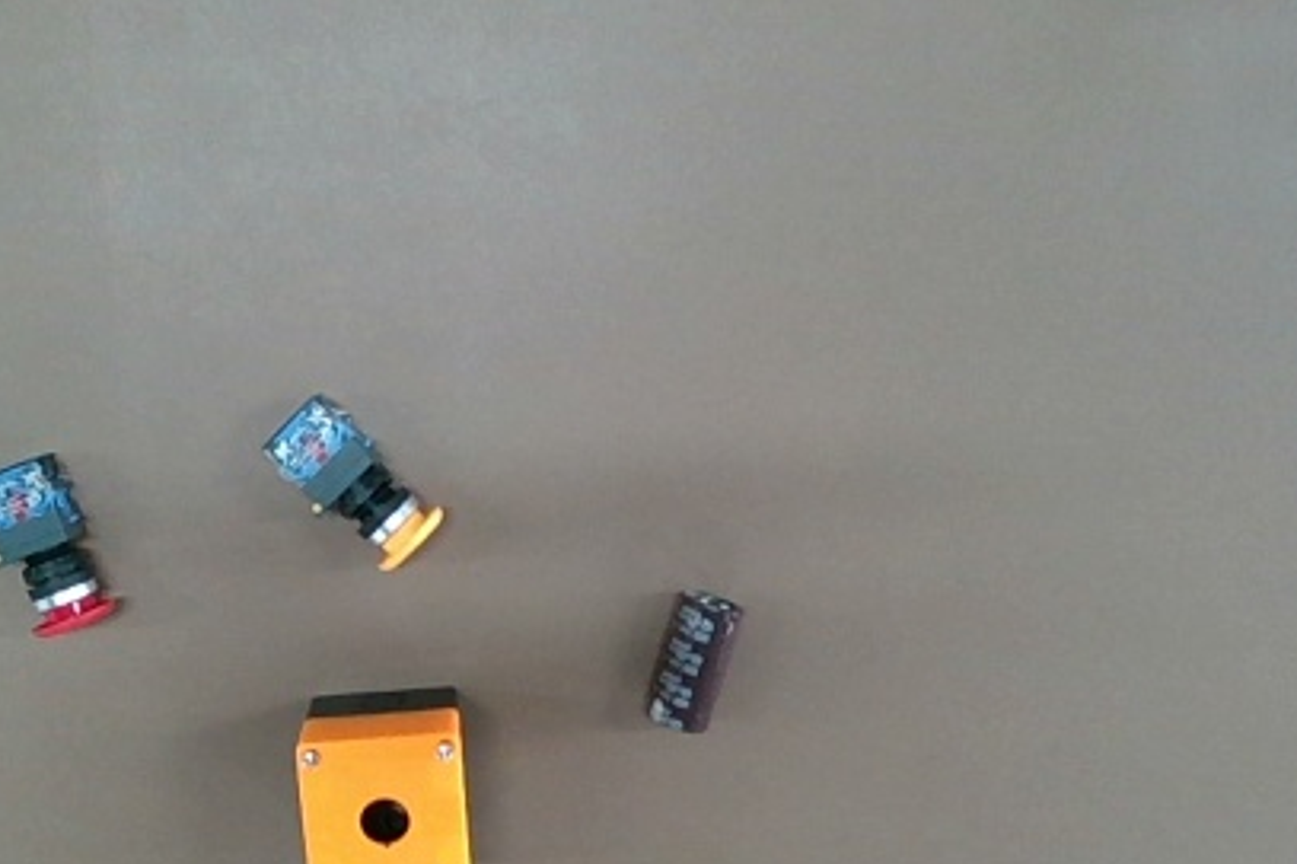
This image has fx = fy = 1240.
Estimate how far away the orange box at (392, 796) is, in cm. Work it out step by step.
Actual size ≈ 7.2 cm
Edge pixels: (299, 803), (465, 791)
Apparent size = √((465 - 299)² + (803 - 791)²) = 166 px
Depth = focal length × actual size / apparent size = 1240 × 7.2 / 166 = 53.8 cm
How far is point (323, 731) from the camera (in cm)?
54.5
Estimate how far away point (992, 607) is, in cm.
59.2
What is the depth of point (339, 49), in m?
0.529
